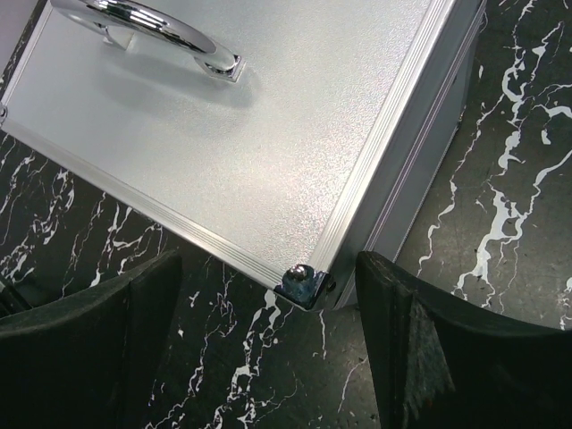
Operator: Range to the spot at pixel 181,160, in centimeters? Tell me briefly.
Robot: The distance from the camera to the spot at pixel 181,160 is 16.4 centimeters.
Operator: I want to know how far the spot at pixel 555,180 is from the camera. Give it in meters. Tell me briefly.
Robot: The camera is separated from the spot at pixel 555,180 by 0.238 meters.
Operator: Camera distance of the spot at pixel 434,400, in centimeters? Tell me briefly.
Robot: From where the picture was taken, the spot at pixel 434,400 is about 7.5 centimeters away.
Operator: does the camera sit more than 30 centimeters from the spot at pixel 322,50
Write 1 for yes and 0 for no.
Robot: 0
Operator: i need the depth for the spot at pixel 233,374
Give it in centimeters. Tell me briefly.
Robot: From the viewpoint of this photo, the spot at pixel 233,374 is 30.4 centimeters away.
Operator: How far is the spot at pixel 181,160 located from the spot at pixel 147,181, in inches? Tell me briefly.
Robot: Between the spot at pixel 181,160 and the spot at pixel 147,181, the distance is 0.8 inches.
